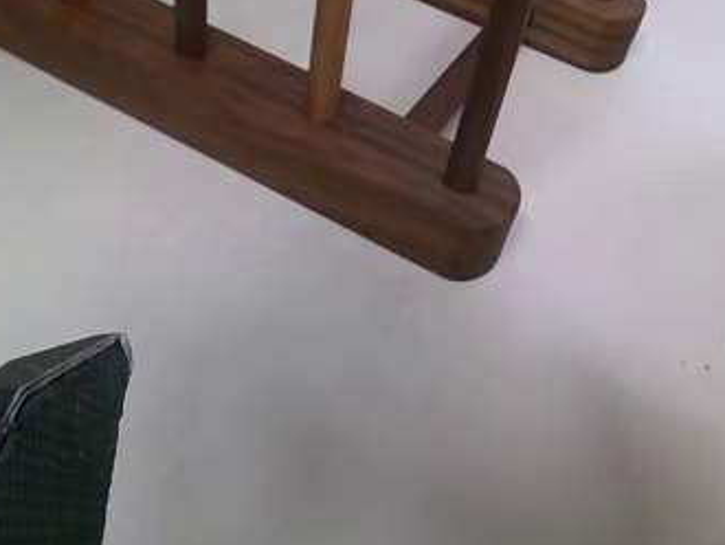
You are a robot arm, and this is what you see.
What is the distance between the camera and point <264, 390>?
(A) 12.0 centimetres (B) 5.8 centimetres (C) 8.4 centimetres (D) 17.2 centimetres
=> D
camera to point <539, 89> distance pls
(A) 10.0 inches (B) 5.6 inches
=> A
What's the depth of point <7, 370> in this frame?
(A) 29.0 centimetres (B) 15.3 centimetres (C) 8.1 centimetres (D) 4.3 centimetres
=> C
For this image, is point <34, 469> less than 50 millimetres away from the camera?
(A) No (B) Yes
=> A
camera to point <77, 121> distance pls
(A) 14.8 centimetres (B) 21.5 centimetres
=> B
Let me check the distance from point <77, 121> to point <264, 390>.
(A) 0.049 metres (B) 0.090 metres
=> B
